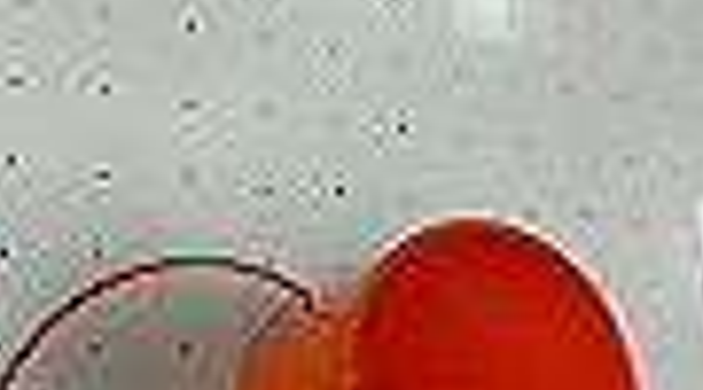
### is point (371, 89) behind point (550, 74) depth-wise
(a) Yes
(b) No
(b)

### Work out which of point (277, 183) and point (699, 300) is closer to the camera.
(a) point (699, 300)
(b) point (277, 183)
(b)

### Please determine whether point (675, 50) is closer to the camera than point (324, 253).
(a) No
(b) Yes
(a)

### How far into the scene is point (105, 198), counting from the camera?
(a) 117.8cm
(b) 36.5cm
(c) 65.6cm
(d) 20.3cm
(d)

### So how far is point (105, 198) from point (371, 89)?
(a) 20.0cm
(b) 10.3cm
(b)

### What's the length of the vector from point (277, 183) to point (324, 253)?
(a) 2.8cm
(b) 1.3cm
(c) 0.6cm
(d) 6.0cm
(a)

